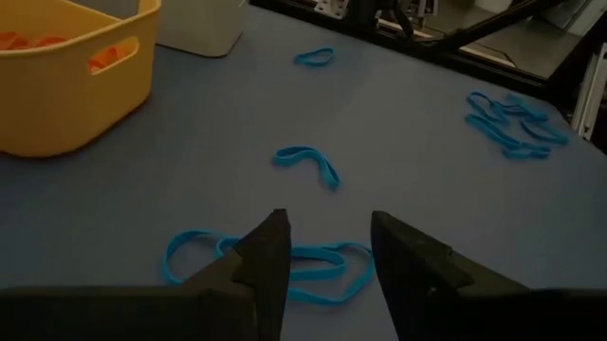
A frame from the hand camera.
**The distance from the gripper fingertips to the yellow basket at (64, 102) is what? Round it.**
7 in

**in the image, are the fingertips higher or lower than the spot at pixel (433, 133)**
lower

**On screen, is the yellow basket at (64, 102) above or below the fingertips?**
above

